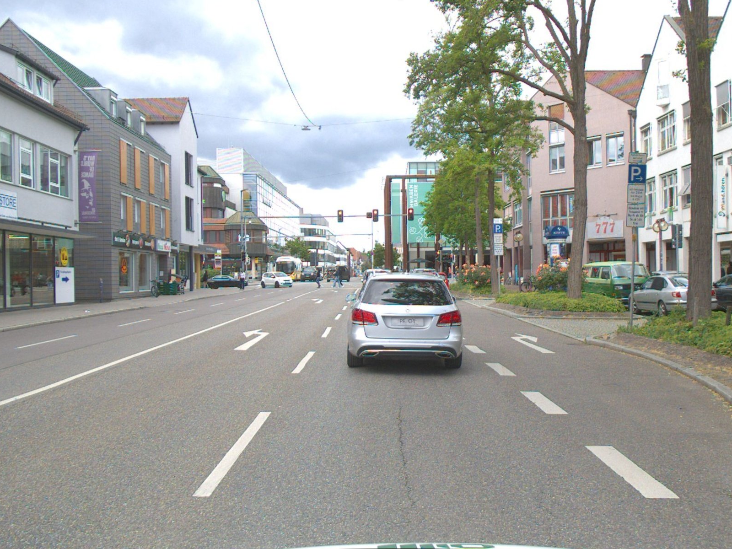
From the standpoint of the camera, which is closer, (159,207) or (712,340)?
(712,340)

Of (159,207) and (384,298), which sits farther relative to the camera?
(159,207)

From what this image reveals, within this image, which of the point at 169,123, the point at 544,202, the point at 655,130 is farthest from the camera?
the point at 544,202

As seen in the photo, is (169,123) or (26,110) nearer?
(26,110)

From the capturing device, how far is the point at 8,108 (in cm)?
2835

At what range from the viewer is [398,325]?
1081 cm

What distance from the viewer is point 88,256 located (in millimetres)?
38773

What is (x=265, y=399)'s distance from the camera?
8.88m

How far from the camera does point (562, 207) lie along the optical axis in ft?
188

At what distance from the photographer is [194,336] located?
1715 cm

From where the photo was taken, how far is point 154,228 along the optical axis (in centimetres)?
4596

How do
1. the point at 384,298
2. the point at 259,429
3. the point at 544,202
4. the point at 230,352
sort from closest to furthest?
1. the point at 259,429
2. the point at 384,298
3. the point at 230,352
4. the point at 544,202

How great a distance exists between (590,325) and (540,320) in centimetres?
232

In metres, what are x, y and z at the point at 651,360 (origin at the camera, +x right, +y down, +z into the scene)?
(4.88, 1.40, 12.46)

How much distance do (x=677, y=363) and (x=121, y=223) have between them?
3391 cm

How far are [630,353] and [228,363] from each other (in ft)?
24.2

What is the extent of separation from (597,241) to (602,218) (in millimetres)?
3493

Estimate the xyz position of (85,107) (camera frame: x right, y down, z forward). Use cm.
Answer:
(-1445, -822, 3878)

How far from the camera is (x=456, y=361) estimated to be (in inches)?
444

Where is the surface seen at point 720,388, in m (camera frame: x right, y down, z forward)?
(4.51, 1.39, 9.23)

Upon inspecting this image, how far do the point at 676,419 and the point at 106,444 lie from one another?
5583 millimetres

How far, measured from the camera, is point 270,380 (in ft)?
34.4

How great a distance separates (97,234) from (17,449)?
34379 mm
